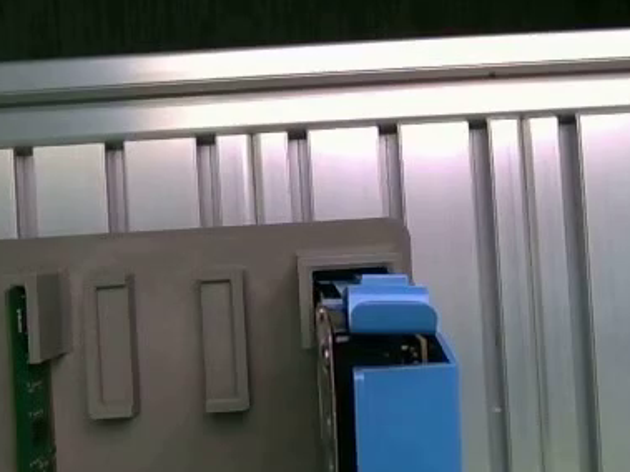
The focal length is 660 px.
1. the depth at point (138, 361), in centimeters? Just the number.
27.7
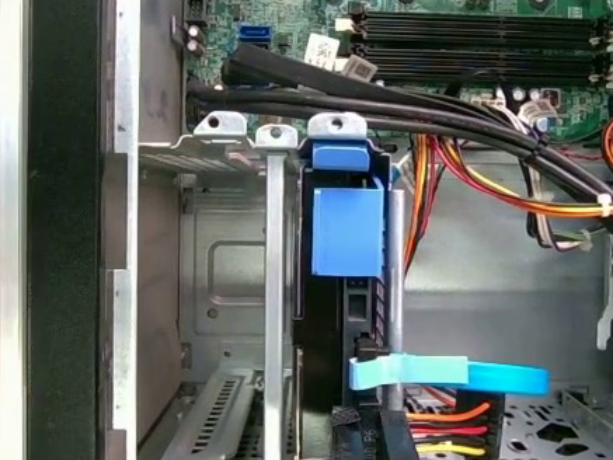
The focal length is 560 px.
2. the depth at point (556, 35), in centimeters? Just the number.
29.2
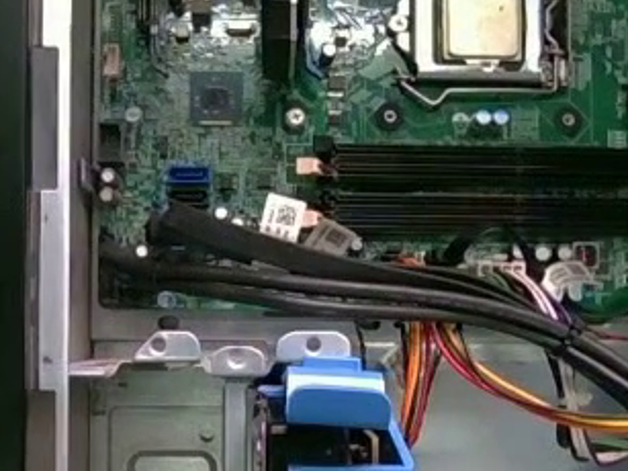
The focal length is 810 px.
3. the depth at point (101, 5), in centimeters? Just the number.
34.0
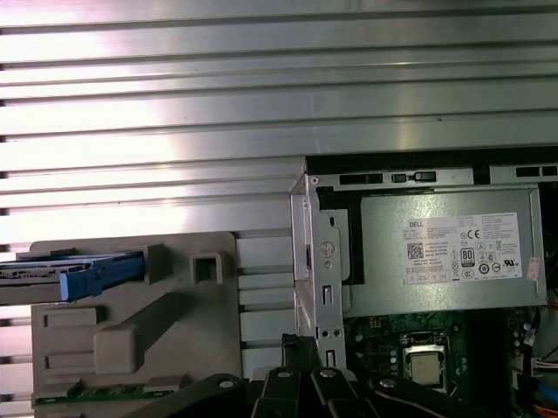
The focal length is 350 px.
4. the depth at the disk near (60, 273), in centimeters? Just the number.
21.8
